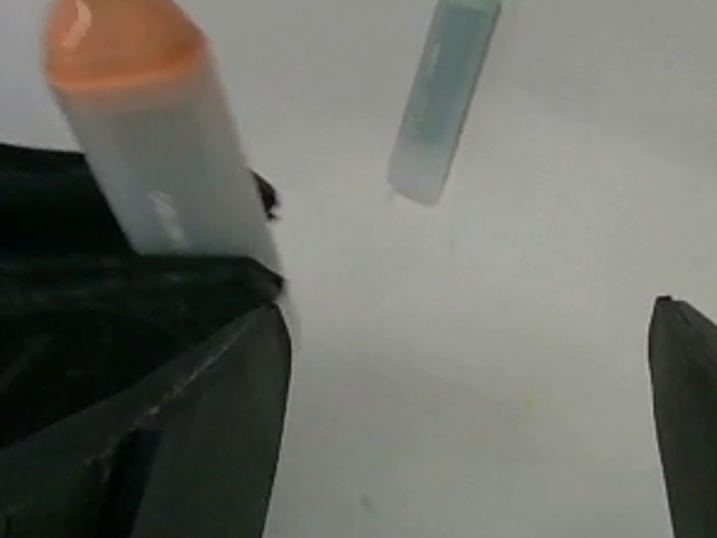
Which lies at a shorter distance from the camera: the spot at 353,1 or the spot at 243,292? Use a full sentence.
Between the spot at 353,1 and the spot at 243,292, the lens is nearest to the spot at 243,292.
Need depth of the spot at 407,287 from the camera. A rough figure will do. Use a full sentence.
The camera is separated from the spot at 407,287 by 0.38 m.
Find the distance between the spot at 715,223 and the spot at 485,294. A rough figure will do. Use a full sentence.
The distance separating the spot at 715,223 and the spot at 485,294 is roughly 0.09 m.
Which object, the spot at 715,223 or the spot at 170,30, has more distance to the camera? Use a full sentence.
Depth comparison of the spot at 715,223 and the spot at 170,30: the farther is the spot at 715,223.
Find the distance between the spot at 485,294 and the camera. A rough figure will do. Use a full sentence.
The spot at 485,294 lies at roughly 0.35 m from the camera.
